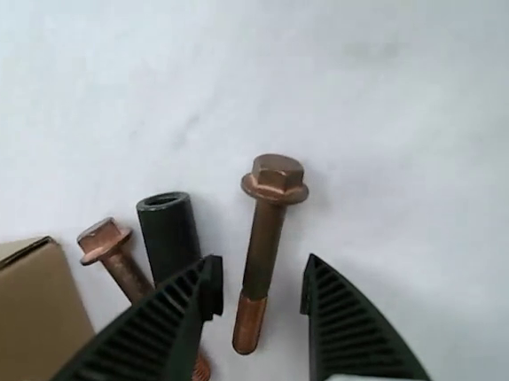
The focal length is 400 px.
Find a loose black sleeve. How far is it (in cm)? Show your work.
Pixel: (170, 231)
Endpoints: (145, 243), (196, 230)
Size in the image = √((196 - 145)² + (243 - 230)²) = 53 px
True size ≈ 1.9 cm
Depth = focal length · true size / size in the image = 400 · 1.9 / 53 = 14.3 cm
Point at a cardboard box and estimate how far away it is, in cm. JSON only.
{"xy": [8, 311], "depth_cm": 14.1}
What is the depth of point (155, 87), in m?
0.143
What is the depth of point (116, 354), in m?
0.089
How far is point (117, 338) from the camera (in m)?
0.094
